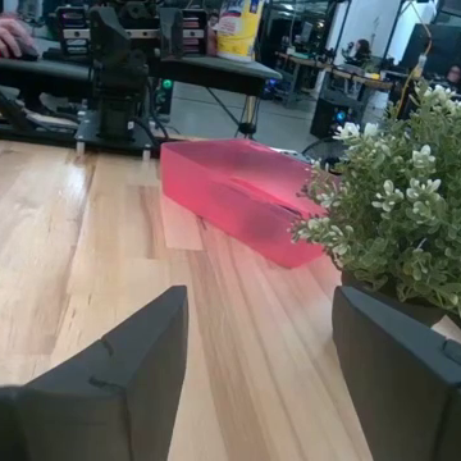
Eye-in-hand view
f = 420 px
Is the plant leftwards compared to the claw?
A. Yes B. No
B.
